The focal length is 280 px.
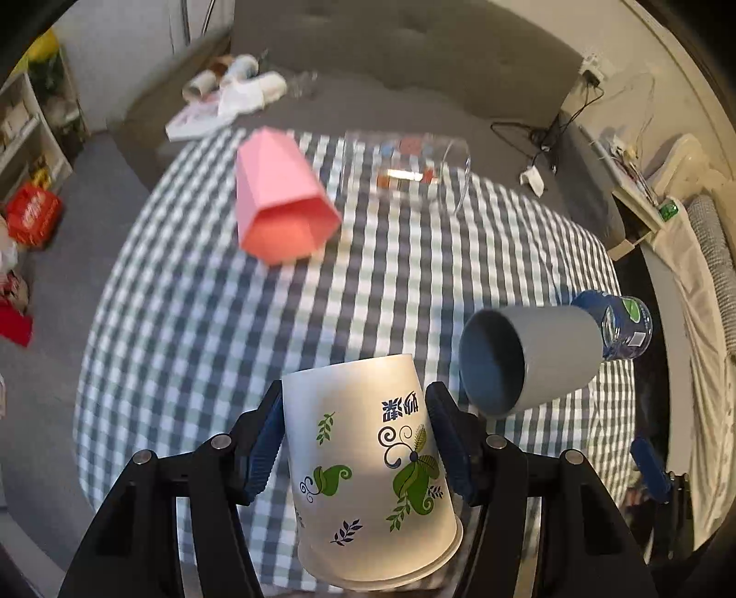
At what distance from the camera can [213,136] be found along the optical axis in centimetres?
23.8

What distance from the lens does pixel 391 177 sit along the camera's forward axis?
0.193 meters

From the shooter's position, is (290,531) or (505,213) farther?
(505,213)

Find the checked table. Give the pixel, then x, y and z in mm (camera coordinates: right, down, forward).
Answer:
(207, 322), at (-104, 5, 177)

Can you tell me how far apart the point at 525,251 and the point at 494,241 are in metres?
0.041

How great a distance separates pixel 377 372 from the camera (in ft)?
0.293

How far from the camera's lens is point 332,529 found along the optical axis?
0.242 ft

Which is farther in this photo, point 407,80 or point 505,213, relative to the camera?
point 407,80

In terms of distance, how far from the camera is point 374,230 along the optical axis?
0.225m

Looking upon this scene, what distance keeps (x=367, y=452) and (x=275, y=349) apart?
0.117m

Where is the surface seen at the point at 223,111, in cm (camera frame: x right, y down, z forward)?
(-34.7, -52.6, 53.1)

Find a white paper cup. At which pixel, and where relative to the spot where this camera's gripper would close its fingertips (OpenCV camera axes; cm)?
[368,465], offset (0.4, 1.1, -5.3)

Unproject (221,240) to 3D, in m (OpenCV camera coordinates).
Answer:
(-0.106, -0.058, 0.199)

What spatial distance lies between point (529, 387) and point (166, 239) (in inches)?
11.02

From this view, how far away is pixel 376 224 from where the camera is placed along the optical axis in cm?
22.7

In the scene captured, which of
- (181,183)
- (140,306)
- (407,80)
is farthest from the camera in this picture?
(407,80)

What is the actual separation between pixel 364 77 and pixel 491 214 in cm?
80.4

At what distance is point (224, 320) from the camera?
0.179 meters

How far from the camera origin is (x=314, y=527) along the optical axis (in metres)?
0.077
